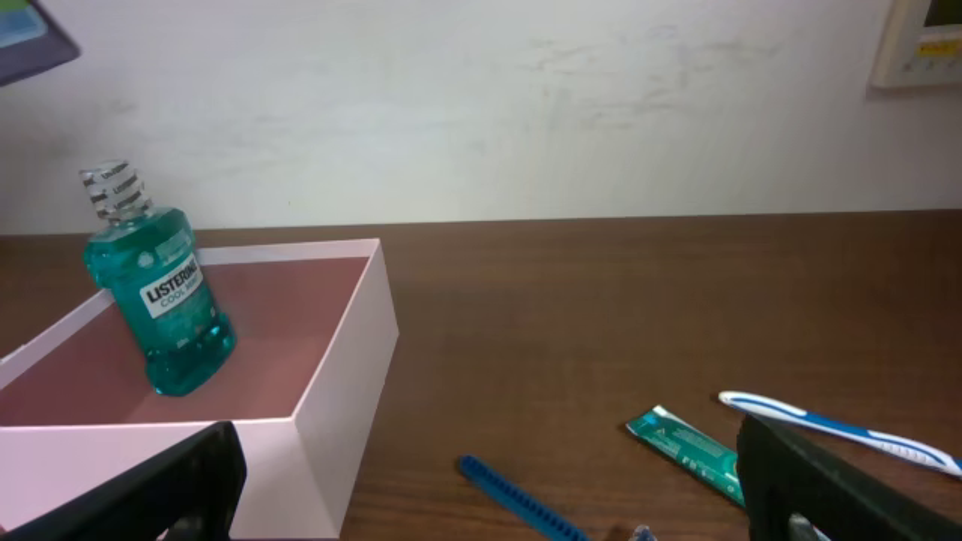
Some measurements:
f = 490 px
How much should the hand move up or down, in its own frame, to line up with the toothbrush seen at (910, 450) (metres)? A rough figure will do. Down: 0.14 m
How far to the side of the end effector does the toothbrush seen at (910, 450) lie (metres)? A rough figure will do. Right: 0.25 m
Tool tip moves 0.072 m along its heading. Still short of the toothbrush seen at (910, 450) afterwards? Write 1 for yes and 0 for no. 1
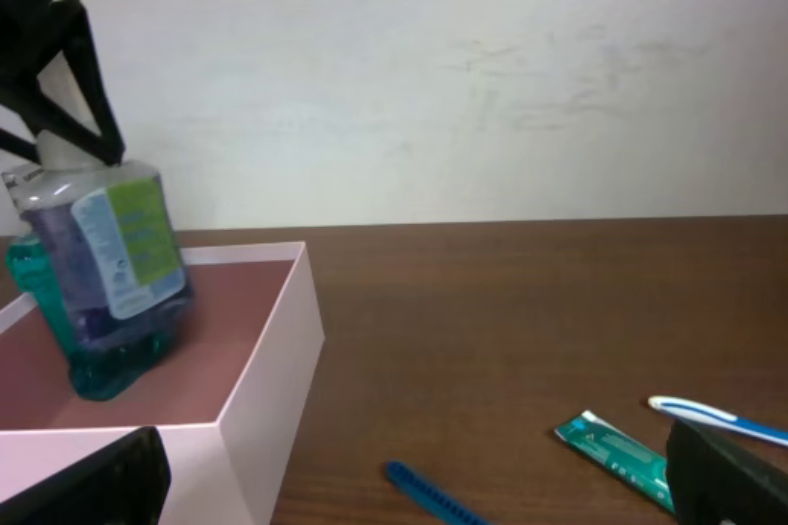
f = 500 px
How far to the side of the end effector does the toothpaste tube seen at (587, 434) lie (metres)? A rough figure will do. Right: 0.11 m
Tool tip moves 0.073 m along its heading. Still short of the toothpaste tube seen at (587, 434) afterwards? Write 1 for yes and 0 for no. 1
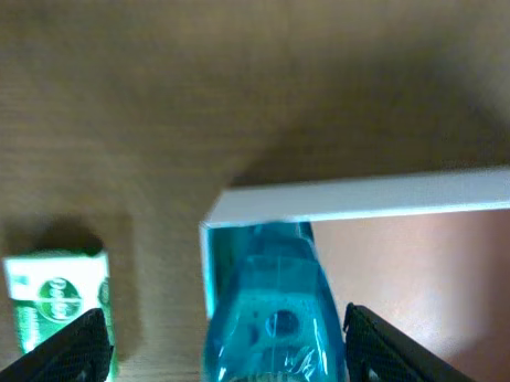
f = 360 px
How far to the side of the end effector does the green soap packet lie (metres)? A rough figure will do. Left: 0.10 m
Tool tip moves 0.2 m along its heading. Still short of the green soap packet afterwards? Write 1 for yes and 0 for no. 0
